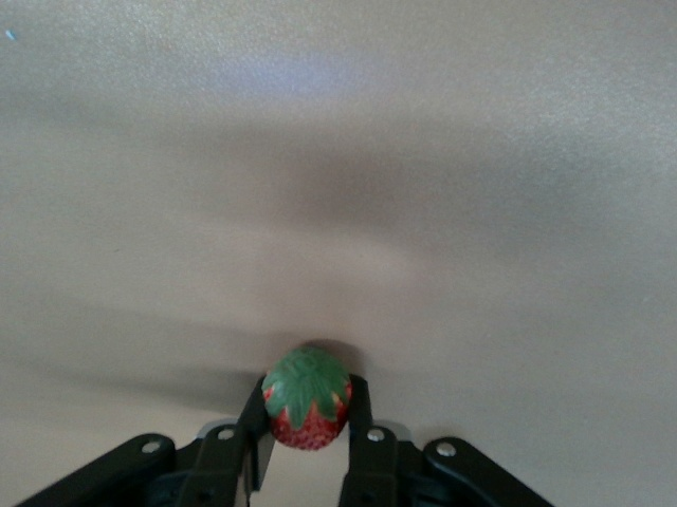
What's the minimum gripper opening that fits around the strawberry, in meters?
roughly 0.028 m
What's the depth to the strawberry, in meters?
roughly 0.128 m
